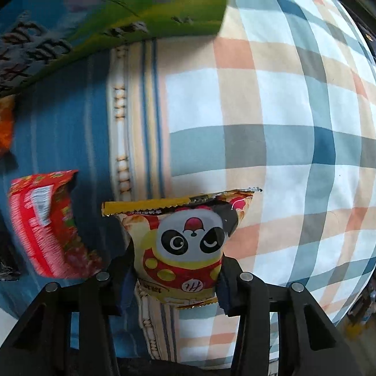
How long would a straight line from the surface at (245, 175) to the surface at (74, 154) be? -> 11.4cm
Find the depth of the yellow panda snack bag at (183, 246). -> 7.5cm
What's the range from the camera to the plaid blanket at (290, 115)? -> 9.9cm
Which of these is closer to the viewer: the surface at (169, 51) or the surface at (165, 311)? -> the surface at (169, 51)
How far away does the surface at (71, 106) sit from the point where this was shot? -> 9.7cm
